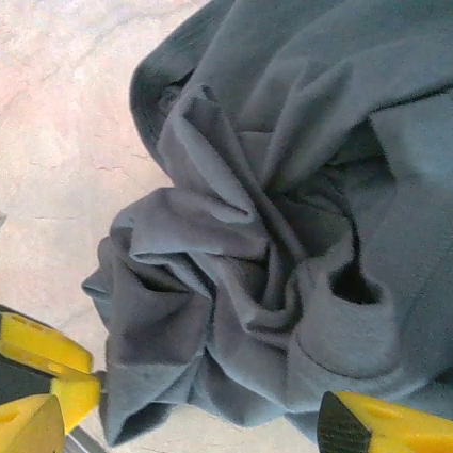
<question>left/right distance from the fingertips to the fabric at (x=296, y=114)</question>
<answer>Close to 45 millimetres right.</answer>
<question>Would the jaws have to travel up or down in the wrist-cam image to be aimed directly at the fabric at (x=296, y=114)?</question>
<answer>Camera frame says up.</answer>
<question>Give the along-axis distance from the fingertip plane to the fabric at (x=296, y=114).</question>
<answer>115 millimetres in the pointing direction.</answer>
